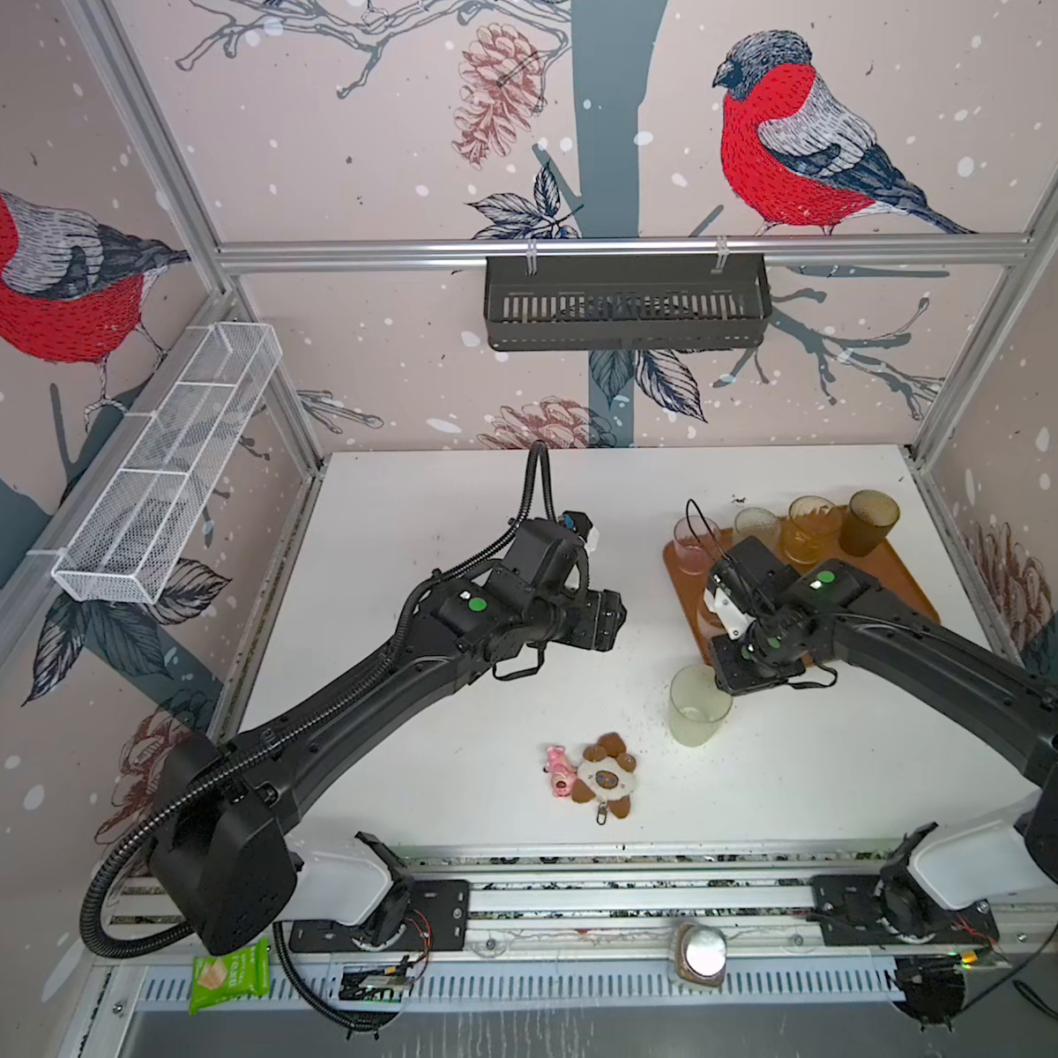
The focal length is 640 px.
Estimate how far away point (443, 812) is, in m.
0.827
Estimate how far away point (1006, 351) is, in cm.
103.1
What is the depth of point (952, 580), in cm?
105.1
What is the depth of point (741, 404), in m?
1.199
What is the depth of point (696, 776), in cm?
85.0
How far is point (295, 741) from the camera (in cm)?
43.8
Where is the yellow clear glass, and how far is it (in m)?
(808, 516), 1.059 m
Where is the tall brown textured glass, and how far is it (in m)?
(872, 514), 1.060 m
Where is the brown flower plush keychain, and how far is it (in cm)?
(606, 777), 81.7 cm
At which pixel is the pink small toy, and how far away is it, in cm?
(562, 775), 81.3 cm
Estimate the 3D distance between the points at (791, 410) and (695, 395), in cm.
18.8
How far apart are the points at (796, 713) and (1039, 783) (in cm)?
47.0
